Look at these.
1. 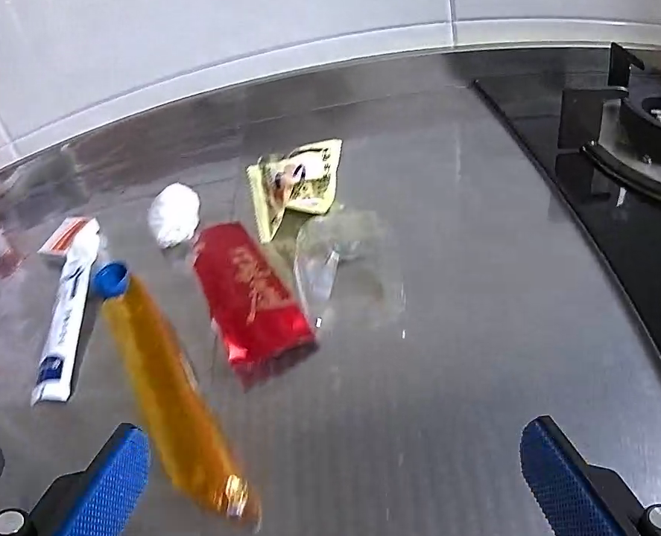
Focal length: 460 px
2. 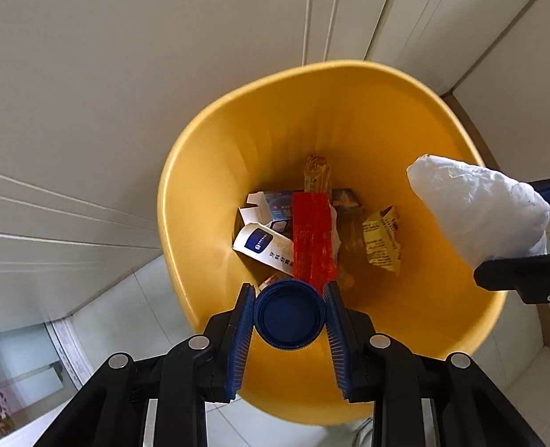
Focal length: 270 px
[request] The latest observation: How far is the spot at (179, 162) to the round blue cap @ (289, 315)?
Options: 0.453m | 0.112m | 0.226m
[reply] 0.112m
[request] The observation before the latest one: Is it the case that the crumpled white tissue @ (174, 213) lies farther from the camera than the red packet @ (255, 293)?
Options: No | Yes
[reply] Yes
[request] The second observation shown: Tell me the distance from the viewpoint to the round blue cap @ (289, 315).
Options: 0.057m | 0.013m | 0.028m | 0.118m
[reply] 0.118m
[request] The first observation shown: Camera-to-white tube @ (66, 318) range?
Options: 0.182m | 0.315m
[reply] 0.315m
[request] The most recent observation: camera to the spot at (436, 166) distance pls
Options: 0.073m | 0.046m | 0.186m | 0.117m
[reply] 0.117m
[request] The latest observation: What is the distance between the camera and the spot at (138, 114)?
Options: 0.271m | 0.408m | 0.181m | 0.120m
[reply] 0.181m
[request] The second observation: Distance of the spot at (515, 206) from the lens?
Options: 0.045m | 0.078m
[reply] 0.078m
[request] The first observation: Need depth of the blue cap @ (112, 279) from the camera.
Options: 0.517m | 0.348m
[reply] 0.348m
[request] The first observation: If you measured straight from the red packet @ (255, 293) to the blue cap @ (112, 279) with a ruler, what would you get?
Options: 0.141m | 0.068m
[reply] 0.141m
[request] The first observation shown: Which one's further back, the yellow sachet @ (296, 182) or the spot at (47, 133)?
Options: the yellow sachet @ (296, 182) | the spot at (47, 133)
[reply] the spot at (47, 133)
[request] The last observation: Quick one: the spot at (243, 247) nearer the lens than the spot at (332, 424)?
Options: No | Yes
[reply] No
